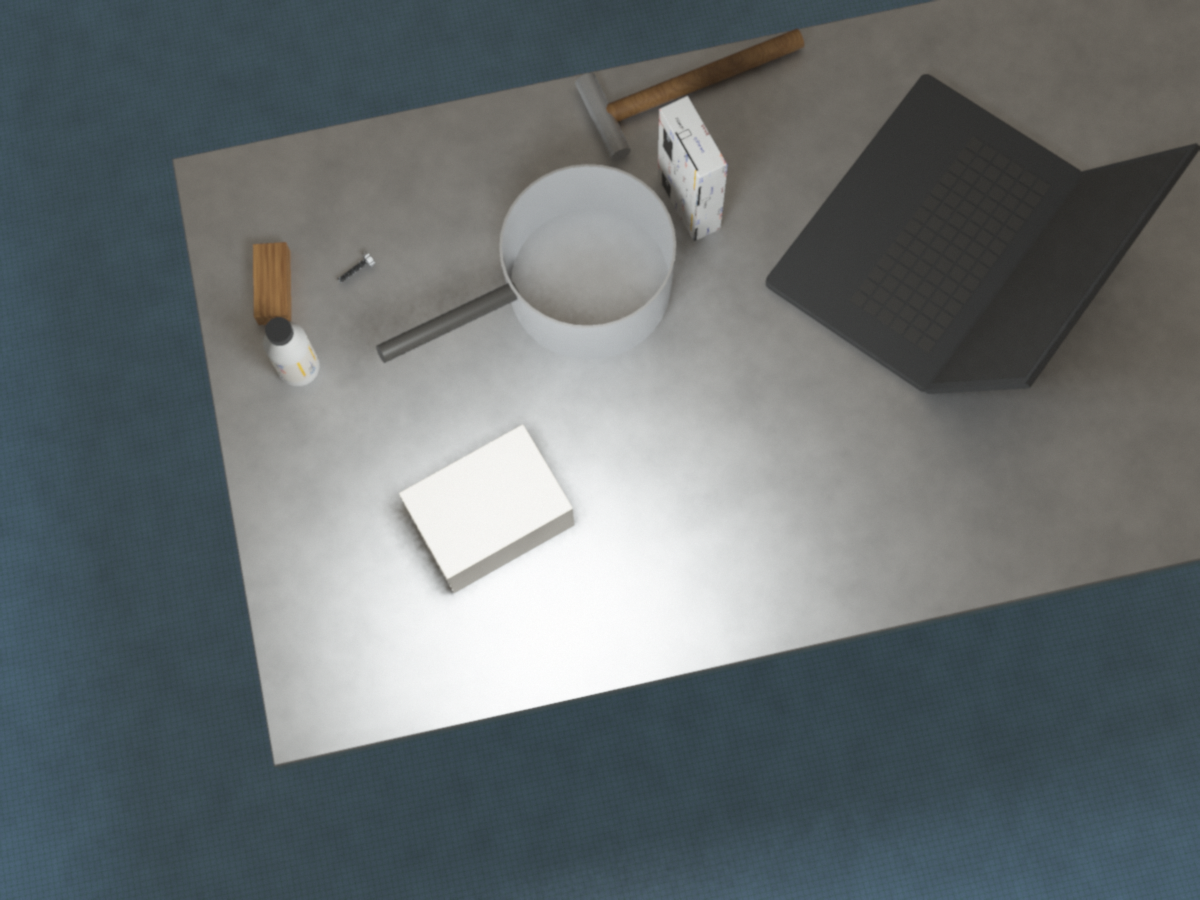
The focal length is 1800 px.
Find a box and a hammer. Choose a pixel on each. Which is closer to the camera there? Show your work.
Box: at (488, 508), depth ≈ 198.2 cm
Hammer: at (674, 88), depth ≈ 218.5 cm
Compare the depths: 198.2 < 218.5
Answer: box
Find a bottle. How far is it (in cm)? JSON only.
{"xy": [290, 352], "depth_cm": 201.9}
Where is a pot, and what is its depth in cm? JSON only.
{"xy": [575, 266], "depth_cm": 214.3}
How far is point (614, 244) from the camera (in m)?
2.150
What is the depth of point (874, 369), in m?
2.104
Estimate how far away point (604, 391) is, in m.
2.103
